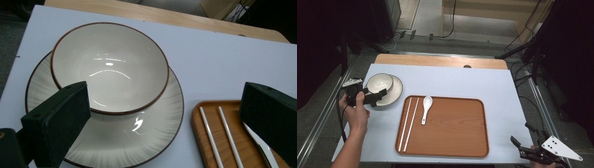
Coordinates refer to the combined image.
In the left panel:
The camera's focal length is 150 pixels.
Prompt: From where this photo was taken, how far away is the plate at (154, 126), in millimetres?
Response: It's 195 mm away.

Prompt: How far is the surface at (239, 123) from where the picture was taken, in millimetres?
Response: Estimated at 246 mm.

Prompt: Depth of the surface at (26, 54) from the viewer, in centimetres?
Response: About 20.9 cm.

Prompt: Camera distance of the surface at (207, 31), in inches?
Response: Its depth is about 15.4 in.

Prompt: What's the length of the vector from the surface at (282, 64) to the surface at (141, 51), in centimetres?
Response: Straight line: 43.4 cm.

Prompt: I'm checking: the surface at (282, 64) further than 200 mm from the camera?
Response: yes

